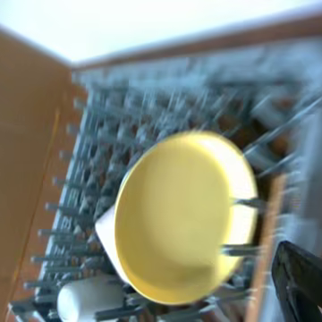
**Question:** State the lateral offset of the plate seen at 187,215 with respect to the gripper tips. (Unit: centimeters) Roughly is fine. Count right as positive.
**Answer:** 8

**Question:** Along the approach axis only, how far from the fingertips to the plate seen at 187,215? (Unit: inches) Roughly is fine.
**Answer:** 11

